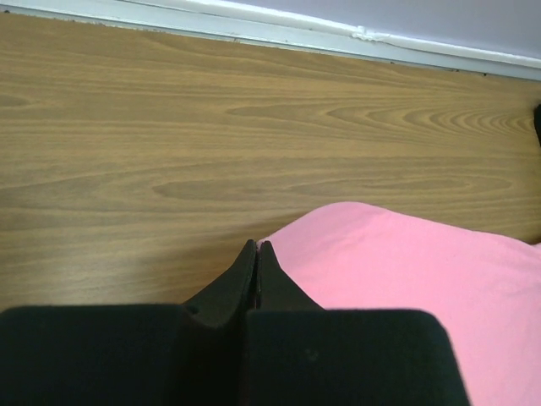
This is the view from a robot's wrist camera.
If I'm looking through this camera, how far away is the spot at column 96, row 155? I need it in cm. 25.0
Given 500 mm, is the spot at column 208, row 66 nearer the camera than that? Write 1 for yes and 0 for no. 1
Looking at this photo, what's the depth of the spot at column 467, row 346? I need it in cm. 32.0
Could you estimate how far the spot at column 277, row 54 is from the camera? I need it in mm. 319
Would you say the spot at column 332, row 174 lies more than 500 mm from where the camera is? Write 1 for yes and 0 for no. 0
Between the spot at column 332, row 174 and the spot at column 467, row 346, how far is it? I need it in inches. 8.4
